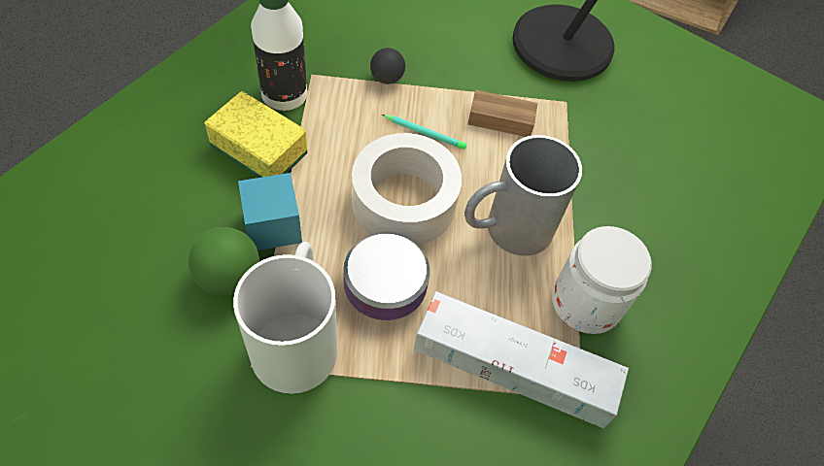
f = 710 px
In camera coordinates, the sponge at (x=257, y=136) has a depth of 76.0cm.
The depth of the mug at (x=285, y=315) is 69.2cm.
Taking depth into account, point (x=234, y=245) and the cube at (x=270, y=211) are 5.4cm apart.
From where the picture was taken, point (x=234, y=245) is about 66.5cm away.
